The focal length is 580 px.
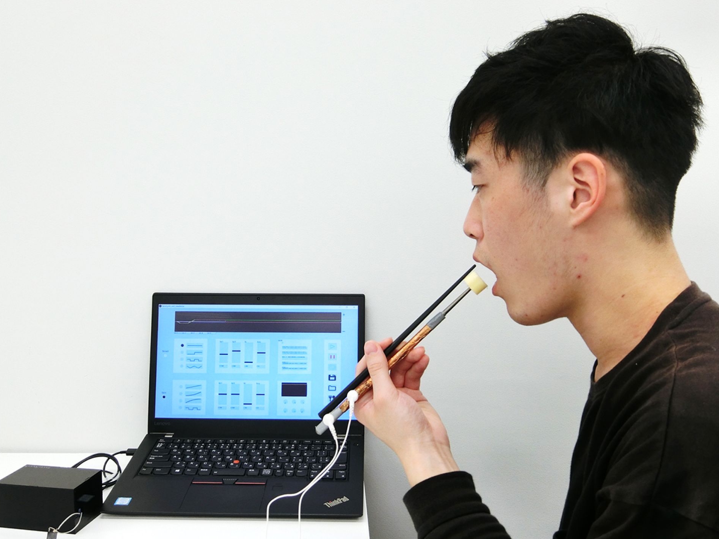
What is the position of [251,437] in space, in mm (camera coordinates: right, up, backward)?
(-201, -312, -1070)

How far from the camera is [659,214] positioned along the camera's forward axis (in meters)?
0.69

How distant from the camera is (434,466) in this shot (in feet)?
2.38

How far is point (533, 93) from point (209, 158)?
664mm

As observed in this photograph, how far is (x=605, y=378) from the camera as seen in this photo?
716mm

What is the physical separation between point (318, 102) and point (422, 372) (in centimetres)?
56

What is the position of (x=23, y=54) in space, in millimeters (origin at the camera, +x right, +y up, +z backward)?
(-660, 423, -1136)

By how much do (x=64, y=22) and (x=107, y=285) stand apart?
1.70 feet

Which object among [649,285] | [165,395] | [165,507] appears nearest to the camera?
[649,285]

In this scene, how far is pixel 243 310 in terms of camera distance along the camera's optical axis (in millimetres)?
1116

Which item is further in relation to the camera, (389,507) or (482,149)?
(389,507)

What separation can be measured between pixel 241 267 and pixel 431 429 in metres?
0.54

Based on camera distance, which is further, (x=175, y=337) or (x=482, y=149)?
(x=175, y=337)

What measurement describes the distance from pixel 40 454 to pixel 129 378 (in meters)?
0.23

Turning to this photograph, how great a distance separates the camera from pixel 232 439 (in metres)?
1.06

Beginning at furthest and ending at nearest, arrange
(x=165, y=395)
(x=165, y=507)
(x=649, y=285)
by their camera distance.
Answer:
(x=165, y=395), (x=165, y=507), (x=649, y=285)

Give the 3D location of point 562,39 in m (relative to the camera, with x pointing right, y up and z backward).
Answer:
(0.25, 0.29, -0.72)

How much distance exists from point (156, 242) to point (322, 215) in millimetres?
336

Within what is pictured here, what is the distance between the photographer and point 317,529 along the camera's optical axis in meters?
0.83

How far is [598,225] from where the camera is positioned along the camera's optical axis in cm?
69

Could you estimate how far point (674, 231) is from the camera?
1.15 metres

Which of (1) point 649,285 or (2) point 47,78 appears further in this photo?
(2) point 47,78

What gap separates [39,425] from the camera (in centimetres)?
117
